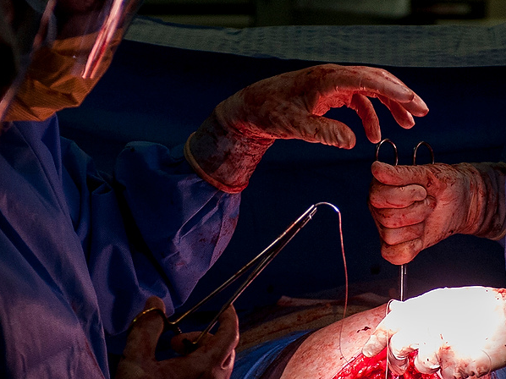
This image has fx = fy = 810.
Work out how far the white surgical glove at pixel x=293, y=118 is from the camera's viewpoint. I need it in centimetres. The white surgical glove at pixel x=293, y=118 sits 85.0 centimeters from the camera.
Work out how far the surgical instrument at pixel x=249, y=266 is from the camera's viewpoint. I need it in centimetres. The surgical instrument at pixel x=249, y=266 sits 73.5 centimeters from the camera.
Work out how far the spot at pixel x=132, y=188 is from the camera's viewpoint. I need it in centimetres. The spot at pixel x=132, y=188 sits 89.6 centimeters from the camera.
Work out how far the spot at pixel x=6, y=193 is from the camera's viewpoint. I need it in centimetres. The spot at pixel x=6, y=193 sits 71.0 centimeters from the camera.
Work out how far the spot at pixel x=356, y=241 is from the camera's viewpoint. I need it in centimetres. The spot at pixel x=356, y=241 sits 118.9 centimeters from the camera.
